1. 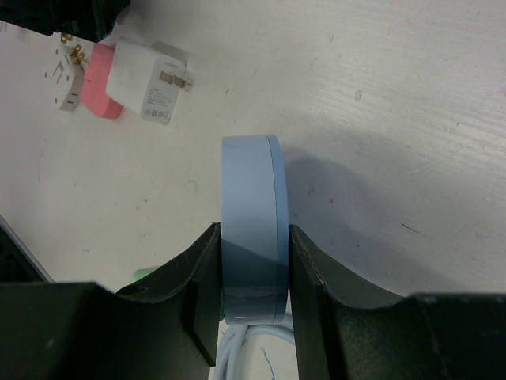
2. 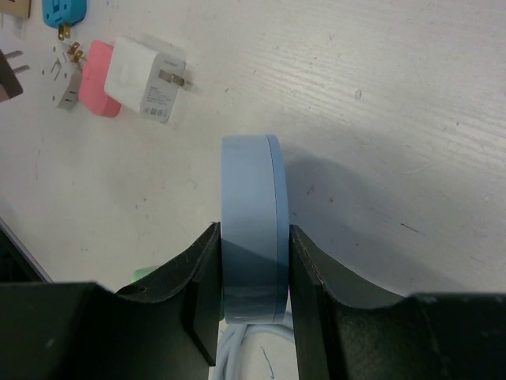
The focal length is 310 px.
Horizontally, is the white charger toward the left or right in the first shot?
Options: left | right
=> left
